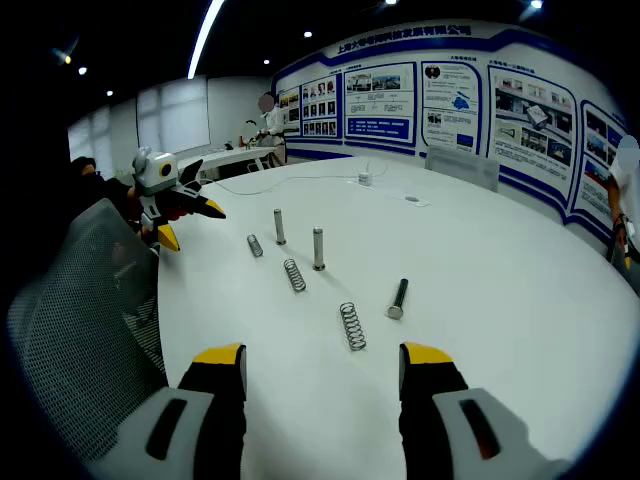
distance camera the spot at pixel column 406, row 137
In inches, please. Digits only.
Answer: 80.4
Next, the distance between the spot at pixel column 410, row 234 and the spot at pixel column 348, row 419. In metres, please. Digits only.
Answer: 0.323
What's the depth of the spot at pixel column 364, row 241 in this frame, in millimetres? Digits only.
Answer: 346
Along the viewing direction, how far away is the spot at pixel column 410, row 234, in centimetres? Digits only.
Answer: 36.7
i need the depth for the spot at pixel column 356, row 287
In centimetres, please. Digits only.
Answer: 25.3
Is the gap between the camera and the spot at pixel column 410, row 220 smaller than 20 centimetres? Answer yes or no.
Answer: No.
